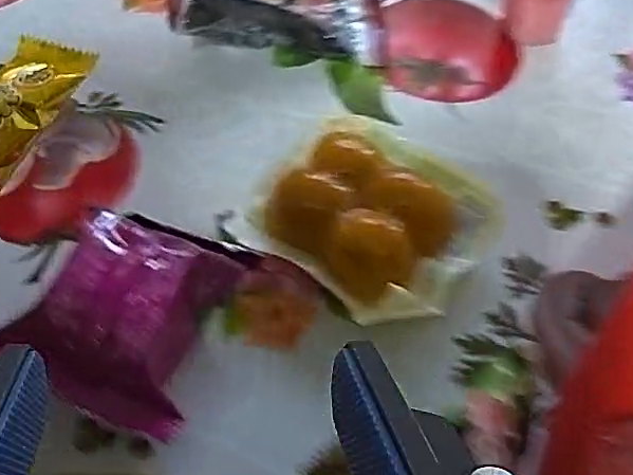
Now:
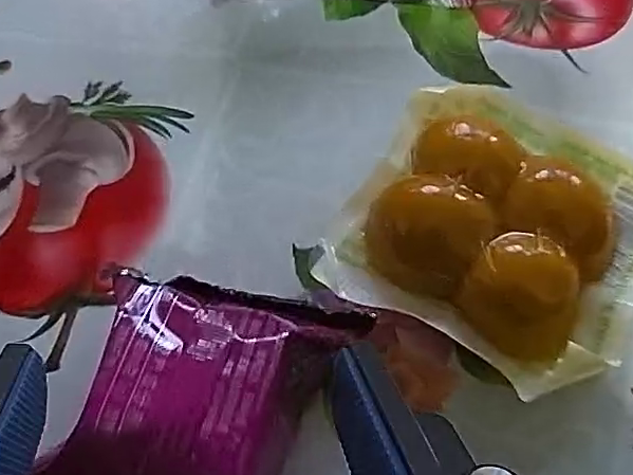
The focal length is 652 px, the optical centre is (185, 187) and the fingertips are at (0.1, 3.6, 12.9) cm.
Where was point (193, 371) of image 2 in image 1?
[129, 262]
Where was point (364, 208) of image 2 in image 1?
[268, 191]
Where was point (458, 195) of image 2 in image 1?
[335, 185]
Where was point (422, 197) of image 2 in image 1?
[308, 182]
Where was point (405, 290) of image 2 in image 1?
[287, 243]
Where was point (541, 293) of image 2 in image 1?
[375, 248]
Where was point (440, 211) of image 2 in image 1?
[320, 194]
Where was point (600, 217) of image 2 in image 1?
[438, 212]
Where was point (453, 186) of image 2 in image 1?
[332, 179]
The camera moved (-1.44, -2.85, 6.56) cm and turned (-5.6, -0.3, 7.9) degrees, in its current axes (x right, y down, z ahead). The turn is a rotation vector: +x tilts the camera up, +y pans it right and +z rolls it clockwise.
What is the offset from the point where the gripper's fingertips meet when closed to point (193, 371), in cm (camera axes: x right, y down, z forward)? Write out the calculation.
In image 1: (129, 262)
Lens distortion: small
Corrected for the turn = (129, 262) rotated by (5.6, 0.3, -7.9) degrees = (139, 205)
Shift in y = 205 - 371 = -166 px
Pixels from centre = 205 - 187 = 18 px
Depth = (focal length * move down - pixels from centre * move ahead) / shift = (652 * (-2.85) - 18 * 6.56) / (-166) = (-1858.2 - 118.08) / (-166) = -1976.28 / (-166) = 11.9 cm
Right of the camera = (x - centre x) * depth / focal length = (193 - 185) * 11.9 / 652 = 0.1 cm
Down from the camera = (y - centre y) * depth / focal length = (371 - 187) * 11.9 / 652 = 3.4 cm
From the fingertips = (right, down, depth) - fingertips = (0.1, 3.4, 11.9) - (0.1, 3.6, 12.9) = (0.0, -0.2, -1.0) cm
Between the fingers? yes
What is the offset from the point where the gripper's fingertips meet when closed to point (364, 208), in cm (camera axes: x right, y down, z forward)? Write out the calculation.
In image 1: (268, 191)
Lens distortion: small
Corrected for the turn = (268, 191) rotated by (5.6, 0.3, -7.9) degrees = (267, 116)
Shift in x = 267 - 364 = -97 px
Pixels from centre = 267 - 185 = 82 px
Depth = (focal length * move right - pixels from centre * move ahead) / shift = (652 * (-1.44) - 82 * 6.56) / (-97) = (-938.88 - 537.92) / (-97) = -1476.8 / (-97) = 15.2 cm
Right of the camera = (x - centre x) * depth / focal length = (364 - 185) * 15.2 / 652 = 4.2 cm
Down from the camera = (y - centre y) * depth / focal length = (208 - 187) * 15.2 / 652 = 0.5 cm
From the fingertips = (right, down, depth) - fingertips = (4.2, 0.5, 15.2) - (0.1, 3.6, 12.9) = (4.1, -3.1, 2.3) cm
Between the fingers? no
